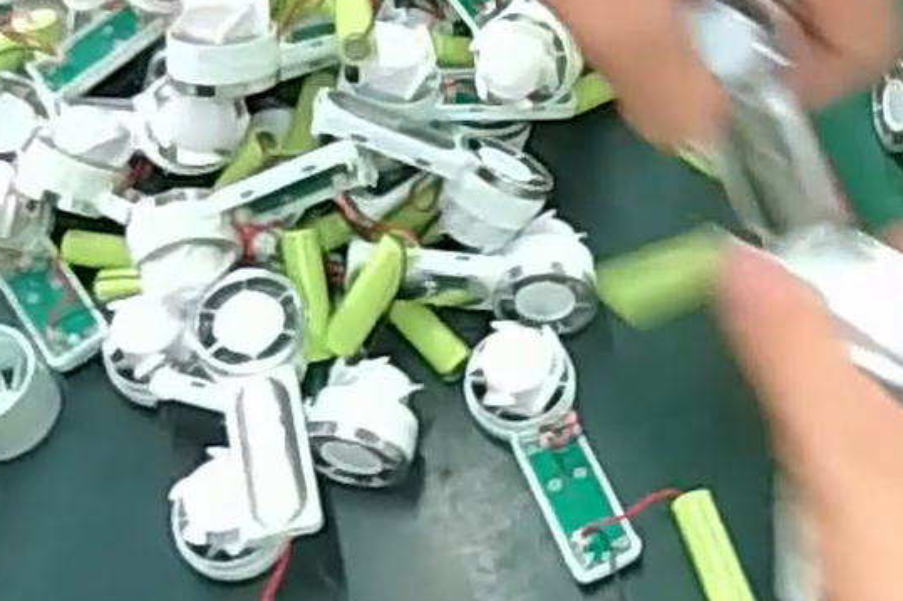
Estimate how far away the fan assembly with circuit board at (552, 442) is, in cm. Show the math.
Endpoints: (493, 324), (619, 576)
True size ~ 9.9 cm
Size in the image = sqrt((619 - 493)**2 + (576 - 324)**2) = 282 px
Focal length ~ 1190 px
Depth = focal length * true size / size in the image = 1190 * 9.9 / 282 = 41.8 cm
